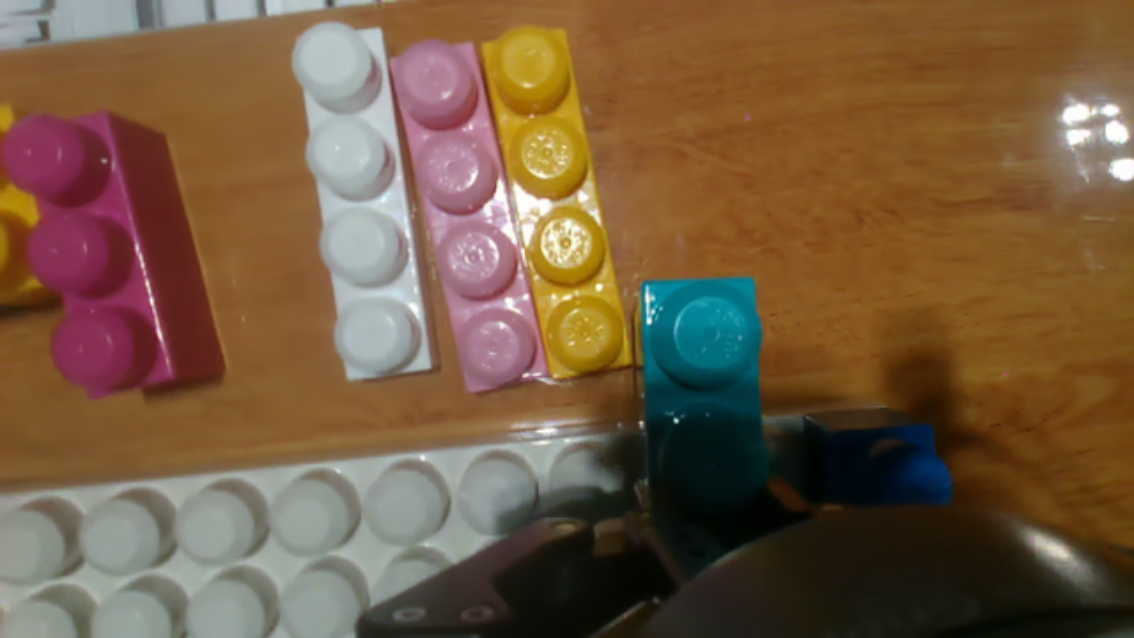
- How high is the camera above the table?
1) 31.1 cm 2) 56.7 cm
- 1
